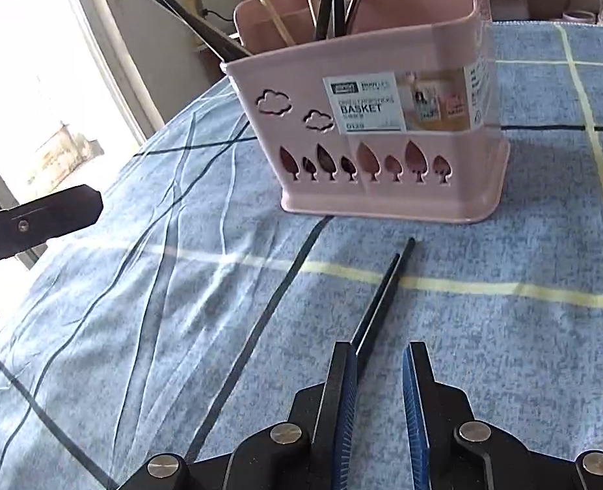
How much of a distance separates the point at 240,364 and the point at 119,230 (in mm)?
234

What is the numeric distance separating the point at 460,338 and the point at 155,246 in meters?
0.241

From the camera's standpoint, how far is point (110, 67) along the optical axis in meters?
1.236

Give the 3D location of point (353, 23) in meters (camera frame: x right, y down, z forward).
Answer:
(0.024, -0.124, 0.199)

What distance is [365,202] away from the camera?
23.6cm

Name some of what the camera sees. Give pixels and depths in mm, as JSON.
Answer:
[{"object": "pink utensil basket", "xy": [379, 125], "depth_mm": 193}]

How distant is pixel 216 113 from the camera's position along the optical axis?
1.642 feet

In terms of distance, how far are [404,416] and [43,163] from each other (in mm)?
4229

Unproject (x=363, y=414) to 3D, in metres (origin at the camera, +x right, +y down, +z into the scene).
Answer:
(0.023, 0.067, 0.149)

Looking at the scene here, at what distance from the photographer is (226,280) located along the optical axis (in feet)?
0.793

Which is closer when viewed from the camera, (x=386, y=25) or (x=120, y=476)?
(x=120, y=476)

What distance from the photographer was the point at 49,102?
10.603ft

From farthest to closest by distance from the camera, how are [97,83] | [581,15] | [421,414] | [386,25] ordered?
[97,83], [581,15], [386,25], [421,414]

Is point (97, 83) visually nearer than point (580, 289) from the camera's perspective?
No

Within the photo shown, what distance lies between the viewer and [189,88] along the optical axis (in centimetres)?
144.8

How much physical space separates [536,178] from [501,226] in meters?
0.048

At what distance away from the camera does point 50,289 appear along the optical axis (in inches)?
13.39

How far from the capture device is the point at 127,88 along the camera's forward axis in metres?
1.310
